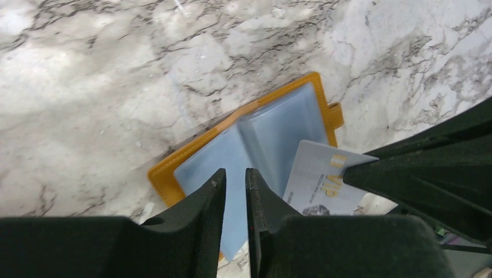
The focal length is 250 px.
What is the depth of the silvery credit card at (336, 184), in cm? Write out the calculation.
Physical size ≈ 5.3 cm
Edge pixels: (291, 171), (365, 193)
Size in pixels = √((365 − 291)² + (193 − 171)²) = 77 px
Distance from the camera = focal length × physical size ÷ size in pixels = 250 × 5.3 ÷ 77 = 17.2 cm
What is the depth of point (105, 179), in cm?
16.8
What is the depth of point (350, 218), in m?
0.034
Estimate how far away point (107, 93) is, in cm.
15.5
